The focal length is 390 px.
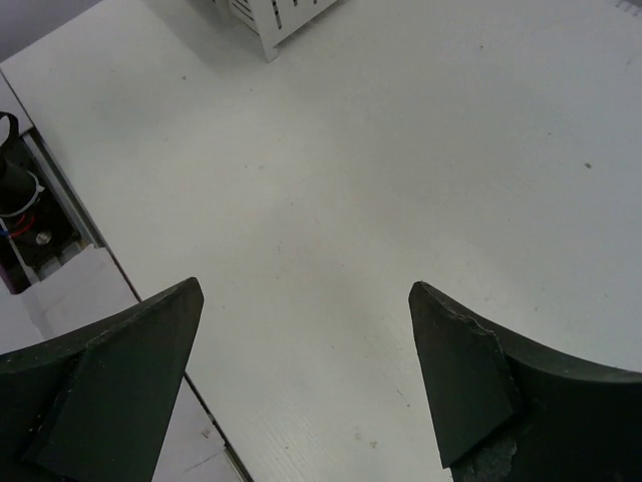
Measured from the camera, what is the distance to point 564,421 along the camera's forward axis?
0.056 m

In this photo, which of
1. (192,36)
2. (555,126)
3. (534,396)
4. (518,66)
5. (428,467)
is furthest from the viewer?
(192,36)

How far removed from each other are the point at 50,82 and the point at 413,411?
0.677m

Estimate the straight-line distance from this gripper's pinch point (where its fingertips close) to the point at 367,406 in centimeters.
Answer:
26.6

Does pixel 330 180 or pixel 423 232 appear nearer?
pixel 423 232

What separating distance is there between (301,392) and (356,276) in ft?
0.426

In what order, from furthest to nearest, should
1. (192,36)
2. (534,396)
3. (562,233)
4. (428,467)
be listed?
1. (192,36)
2. (562,233)
3. (428,467)
4. (534,396)

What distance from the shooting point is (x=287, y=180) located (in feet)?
1.559

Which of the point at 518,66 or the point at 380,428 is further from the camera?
the point at 518,66

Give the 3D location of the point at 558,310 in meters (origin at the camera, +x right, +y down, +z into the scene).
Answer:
(0.233, 0.063, 0.384)

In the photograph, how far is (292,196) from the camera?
46.6 cm

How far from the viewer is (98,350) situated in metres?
0.082

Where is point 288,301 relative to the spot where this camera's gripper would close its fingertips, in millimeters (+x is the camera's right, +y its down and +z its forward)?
(-29, 42, 270)

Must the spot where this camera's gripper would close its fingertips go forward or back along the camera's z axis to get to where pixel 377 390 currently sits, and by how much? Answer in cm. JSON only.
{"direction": "forward", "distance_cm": 22.8}

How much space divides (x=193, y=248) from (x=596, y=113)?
49.8 centimetres

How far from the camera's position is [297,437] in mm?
371

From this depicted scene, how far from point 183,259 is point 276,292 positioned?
0.120 meters

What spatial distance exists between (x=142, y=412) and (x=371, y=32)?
573 millimetres

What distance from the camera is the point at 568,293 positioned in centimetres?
38.8

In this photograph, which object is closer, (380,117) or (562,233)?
(562,233)

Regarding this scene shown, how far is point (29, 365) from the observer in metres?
0.069

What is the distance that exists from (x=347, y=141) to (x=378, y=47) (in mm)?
157

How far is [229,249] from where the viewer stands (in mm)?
451

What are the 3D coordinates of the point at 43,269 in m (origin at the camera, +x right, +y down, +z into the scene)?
(-0.338, 0.028, 0.473)

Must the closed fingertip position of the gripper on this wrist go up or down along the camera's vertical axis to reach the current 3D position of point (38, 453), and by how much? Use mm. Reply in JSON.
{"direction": "down", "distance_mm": 19}

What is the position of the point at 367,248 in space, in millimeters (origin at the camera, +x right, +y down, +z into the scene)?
(51, 2, 431)

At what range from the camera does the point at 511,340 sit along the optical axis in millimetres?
89
